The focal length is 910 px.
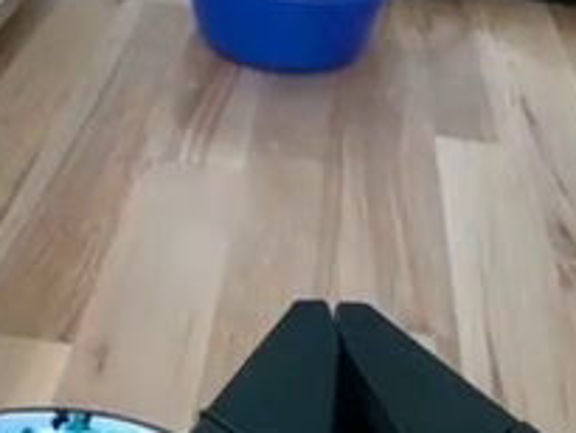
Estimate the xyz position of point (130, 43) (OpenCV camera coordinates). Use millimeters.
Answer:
(-86, -94, 489)

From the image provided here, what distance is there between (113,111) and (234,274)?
0.129m

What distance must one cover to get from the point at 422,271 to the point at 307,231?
4.9 cm

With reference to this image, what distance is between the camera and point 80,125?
0.419 meters

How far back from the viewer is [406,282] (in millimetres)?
355

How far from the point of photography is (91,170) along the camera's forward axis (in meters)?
0.390

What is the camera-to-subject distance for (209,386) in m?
0.298

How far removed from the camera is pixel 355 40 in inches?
19.11

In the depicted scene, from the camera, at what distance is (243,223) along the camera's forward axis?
0.374 meters

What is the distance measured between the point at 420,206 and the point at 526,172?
6.7 cm

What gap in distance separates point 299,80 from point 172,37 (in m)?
0.078

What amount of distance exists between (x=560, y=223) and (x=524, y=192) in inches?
1.00

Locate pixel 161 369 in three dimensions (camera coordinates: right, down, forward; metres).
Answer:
(-0.042, 0.050, 0.301)

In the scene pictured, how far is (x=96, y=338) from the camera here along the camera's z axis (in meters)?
0.308

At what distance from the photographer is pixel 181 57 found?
48.4 cm

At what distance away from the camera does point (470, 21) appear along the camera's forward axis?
0.574 m

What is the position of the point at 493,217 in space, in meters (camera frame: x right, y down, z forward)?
(0.089, 0.000, 0.399)
